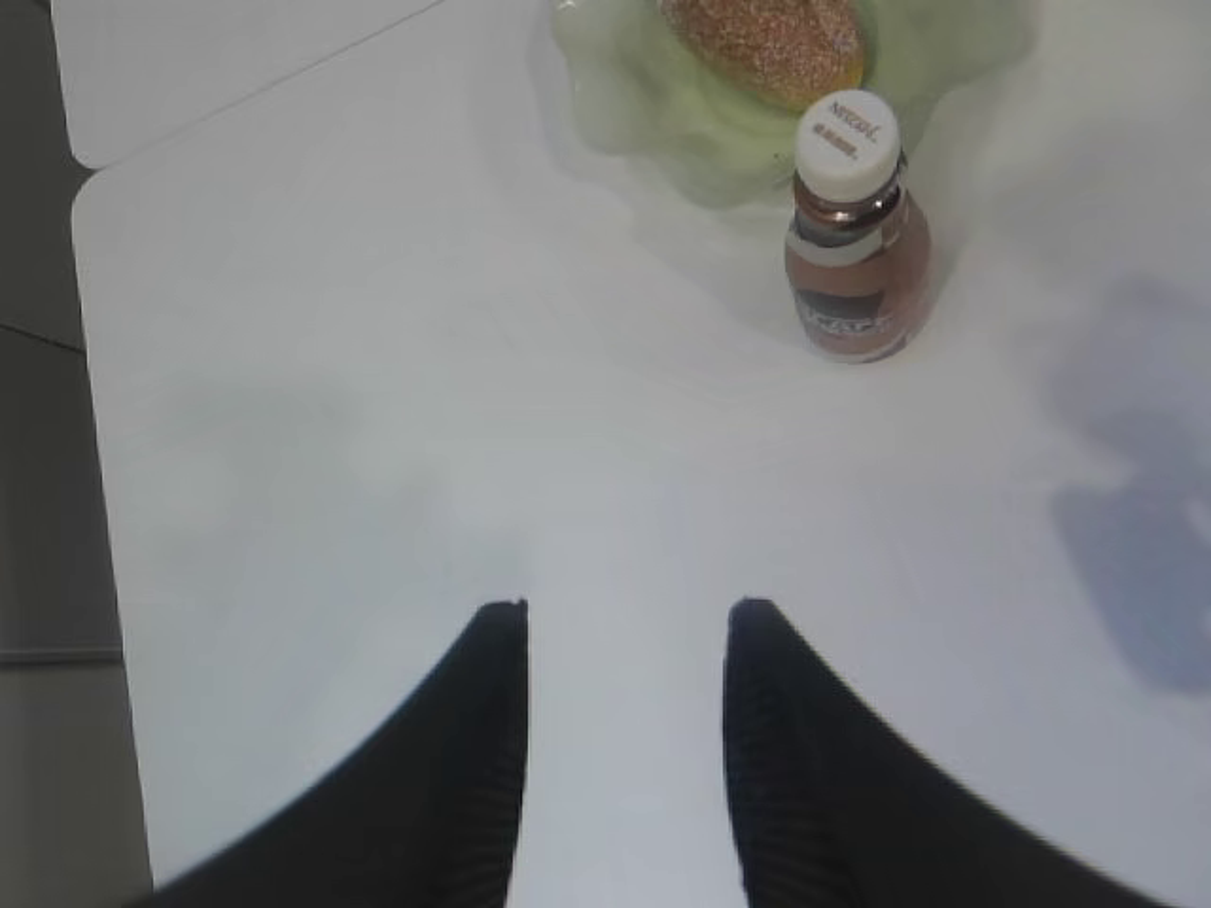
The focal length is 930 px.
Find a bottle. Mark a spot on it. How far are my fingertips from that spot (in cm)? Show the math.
Where the fingertips would meet: pixel (624, 669), depth: about 12.0 cm
Bottle: pixel (859, 244), depth: about 33.0 cm
Ahead = object depth - fingertip depth = 33.0 - 12.0 = 21.0 cm
Right of the fingertips: about 8.7 cm
Down from the fingertips: about -9.5 cm
Total distance = sqrt(ahead^2 + right^2 + down^2) = sqrt(21.0^2 + 8.7^2 + (-9.5)^2) = 24.6 cm
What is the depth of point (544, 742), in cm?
44.3
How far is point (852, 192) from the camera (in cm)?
29.9
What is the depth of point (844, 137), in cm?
29.2
